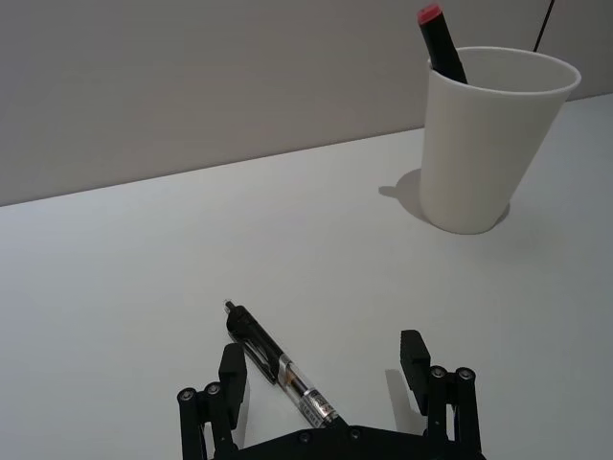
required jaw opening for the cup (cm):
7.6
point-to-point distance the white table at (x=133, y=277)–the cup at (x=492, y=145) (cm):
24.9
